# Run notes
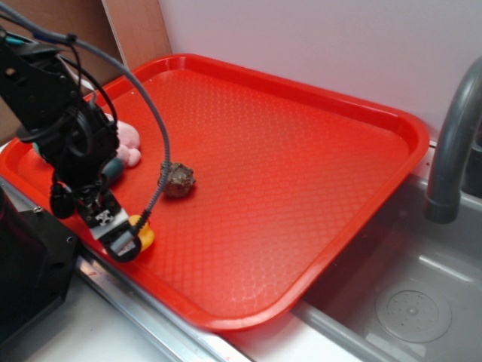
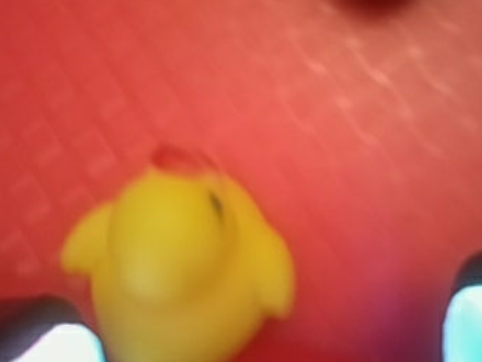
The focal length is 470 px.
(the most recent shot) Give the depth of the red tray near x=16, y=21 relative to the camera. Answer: about 99 mm
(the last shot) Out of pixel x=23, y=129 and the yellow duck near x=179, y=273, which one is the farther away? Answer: pixel x=23, y=129
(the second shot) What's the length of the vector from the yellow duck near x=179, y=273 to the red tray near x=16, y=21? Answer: about 70 mm
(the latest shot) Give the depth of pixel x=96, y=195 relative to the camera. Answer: about 93 mm
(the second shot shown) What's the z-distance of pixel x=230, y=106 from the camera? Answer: about 91 mm
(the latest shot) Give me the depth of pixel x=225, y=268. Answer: about 68 mm
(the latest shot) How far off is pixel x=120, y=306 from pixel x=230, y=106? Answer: about 42 mm
